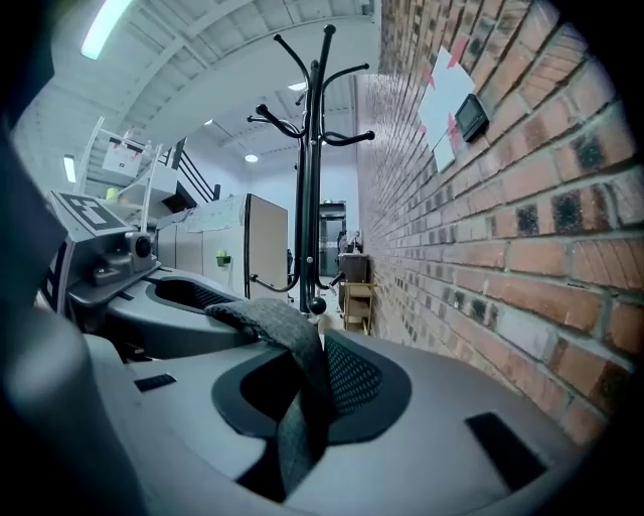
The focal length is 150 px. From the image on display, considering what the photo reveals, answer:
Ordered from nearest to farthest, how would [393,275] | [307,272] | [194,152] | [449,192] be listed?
[307,272], [449,192], [393,275], [194,152]

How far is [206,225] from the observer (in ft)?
5.938

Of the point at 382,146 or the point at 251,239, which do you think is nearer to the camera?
the point at 382,146

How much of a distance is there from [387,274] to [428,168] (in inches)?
33.82

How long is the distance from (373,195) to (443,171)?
1572 millimetres

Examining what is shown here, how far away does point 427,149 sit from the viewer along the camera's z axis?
42.3 cm

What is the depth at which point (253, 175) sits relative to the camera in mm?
5299

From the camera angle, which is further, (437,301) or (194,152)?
(194,152)

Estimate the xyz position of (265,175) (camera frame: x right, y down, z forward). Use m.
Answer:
(-2.166, -3.140, 5.212)

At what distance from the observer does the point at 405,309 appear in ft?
2.406

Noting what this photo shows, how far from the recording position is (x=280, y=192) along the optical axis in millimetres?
5141

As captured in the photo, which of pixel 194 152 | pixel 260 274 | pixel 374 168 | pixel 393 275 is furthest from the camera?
pixel 194 152

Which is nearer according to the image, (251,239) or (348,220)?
(251,239)

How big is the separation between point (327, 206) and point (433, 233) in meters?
5.117

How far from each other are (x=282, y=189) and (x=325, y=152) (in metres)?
2.172

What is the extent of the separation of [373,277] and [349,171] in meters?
4.506

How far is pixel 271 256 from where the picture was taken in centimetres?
206.2

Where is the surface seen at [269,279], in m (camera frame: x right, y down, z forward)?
(-0.725, 0.299, 2.020)

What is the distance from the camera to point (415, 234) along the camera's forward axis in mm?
636

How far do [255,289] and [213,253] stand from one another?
2.515 feet

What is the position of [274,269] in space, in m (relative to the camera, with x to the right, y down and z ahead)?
(-0.683, 0.166, 2.121)

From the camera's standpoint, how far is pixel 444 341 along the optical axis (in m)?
0.351

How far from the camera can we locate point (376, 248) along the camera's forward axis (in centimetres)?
169.1
